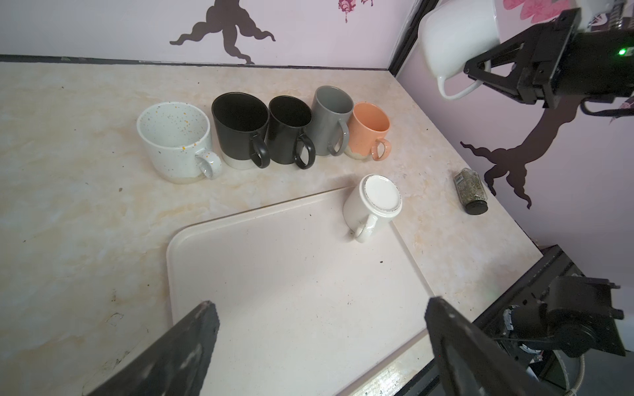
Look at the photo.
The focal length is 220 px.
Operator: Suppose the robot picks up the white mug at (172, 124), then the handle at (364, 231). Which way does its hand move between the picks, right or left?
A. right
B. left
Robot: A. right
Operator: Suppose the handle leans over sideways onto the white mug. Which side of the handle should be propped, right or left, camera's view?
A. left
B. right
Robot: A. left
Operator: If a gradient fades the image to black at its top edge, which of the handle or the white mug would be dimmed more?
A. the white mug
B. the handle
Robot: A. the white mug
